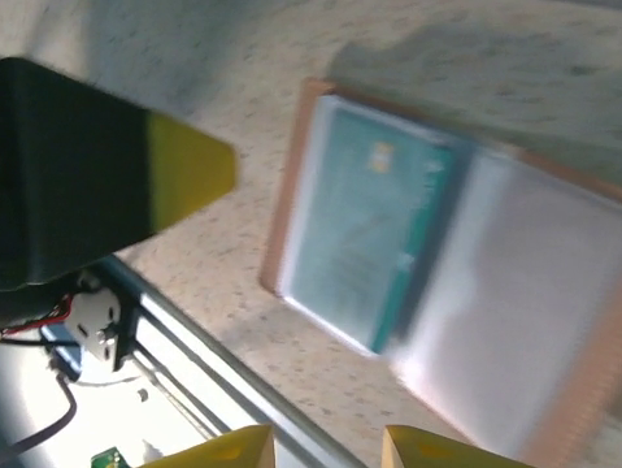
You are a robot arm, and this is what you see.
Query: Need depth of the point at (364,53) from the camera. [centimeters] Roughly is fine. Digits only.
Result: 21
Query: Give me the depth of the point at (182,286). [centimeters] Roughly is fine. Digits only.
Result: 31
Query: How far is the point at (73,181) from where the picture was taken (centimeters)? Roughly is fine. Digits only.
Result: 14
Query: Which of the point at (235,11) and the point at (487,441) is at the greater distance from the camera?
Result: point at (235,11)
